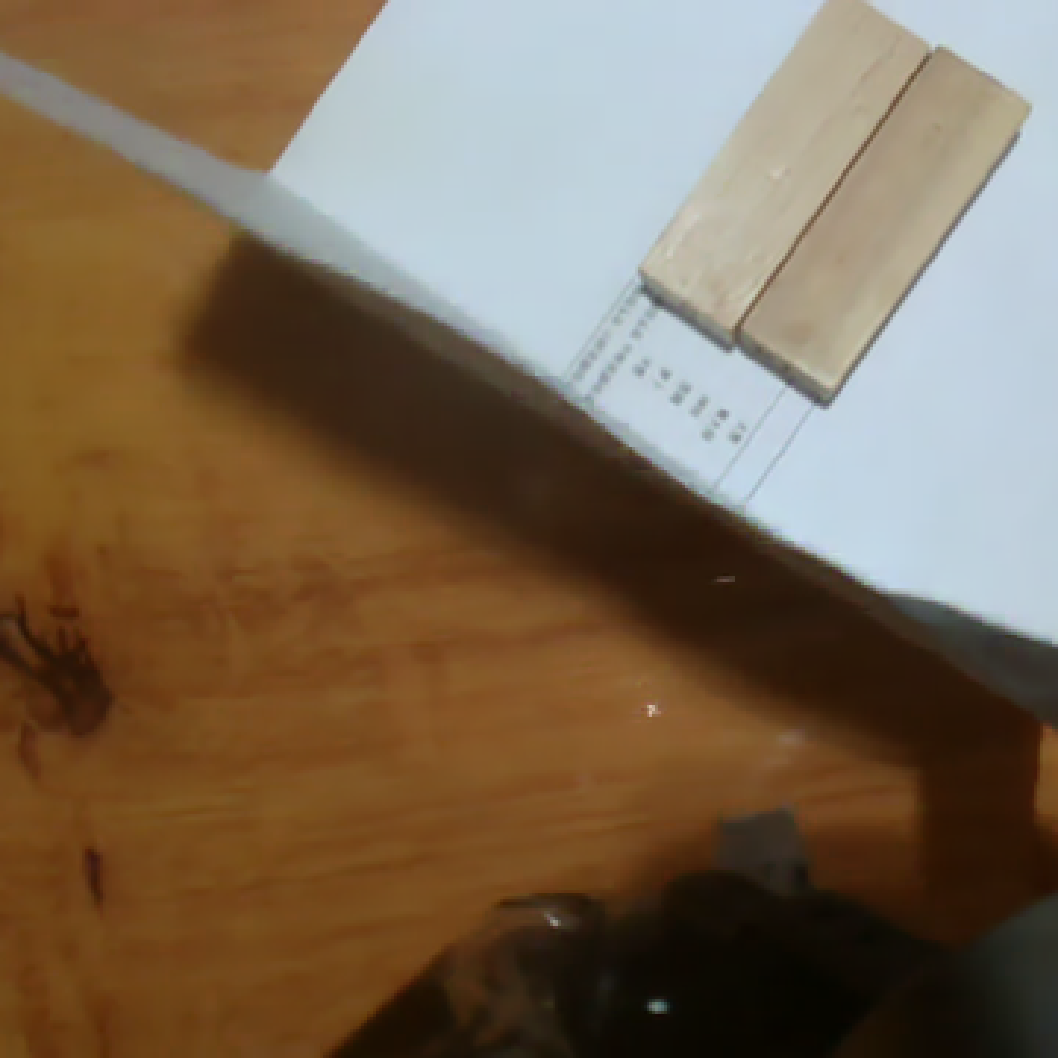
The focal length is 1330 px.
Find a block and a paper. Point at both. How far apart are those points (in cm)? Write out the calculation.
Block: pixel (833, 89), depth ≈ 28.4 cm
Paper: pixel (997, 474), depth ≈ 29.3 cm
Gap across the image ≈ 9.0 cm
Depth gap = 29.3 - 28.4 = 0.9 cm
Distance = √(gap across the image² + depth gap²) = √(9.0² + 0.9²) = 9.0 cm
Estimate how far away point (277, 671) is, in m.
0.293
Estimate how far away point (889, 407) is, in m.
0.294
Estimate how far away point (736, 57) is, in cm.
29.9
